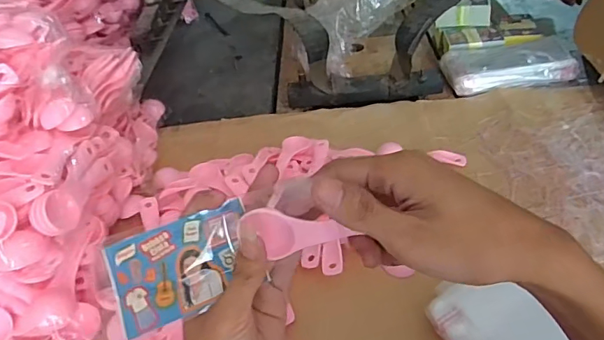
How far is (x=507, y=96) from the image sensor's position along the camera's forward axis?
2.088ft

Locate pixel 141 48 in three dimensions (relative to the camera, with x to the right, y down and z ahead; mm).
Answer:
(-248, -191, 742)

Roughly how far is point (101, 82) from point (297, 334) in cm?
36.9

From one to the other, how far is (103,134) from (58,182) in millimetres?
110

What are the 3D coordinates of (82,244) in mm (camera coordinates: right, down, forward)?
(-208, 71, 464)

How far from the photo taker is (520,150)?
22.03 inches

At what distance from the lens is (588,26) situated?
645 millimetres

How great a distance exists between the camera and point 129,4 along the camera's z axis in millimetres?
835

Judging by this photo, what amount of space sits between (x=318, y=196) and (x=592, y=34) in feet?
2.060

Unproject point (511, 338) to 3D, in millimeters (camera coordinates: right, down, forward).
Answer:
(172, 138, 364)

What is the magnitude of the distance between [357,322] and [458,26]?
574mm

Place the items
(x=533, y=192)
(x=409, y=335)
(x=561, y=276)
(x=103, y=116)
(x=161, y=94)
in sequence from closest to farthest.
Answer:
(x=561, y=276) < (x=409, y=335) < (x=533, y=192) < (x=103, y=116) < (x=161, y=94)

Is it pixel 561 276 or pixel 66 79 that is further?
pixel 66 79

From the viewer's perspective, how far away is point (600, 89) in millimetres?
640

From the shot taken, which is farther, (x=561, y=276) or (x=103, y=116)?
(x=103, y=116)

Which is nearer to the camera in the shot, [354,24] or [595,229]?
[595,229]

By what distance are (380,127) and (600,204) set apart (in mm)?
283

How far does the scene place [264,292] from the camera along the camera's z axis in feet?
1.048

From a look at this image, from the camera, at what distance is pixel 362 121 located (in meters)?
0.644

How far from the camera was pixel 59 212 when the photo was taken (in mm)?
408

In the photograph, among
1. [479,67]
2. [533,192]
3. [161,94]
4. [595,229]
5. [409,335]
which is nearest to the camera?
[409,335]

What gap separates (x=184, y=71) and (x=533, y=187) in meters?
0.605

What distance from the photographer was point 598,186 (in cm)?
48.6
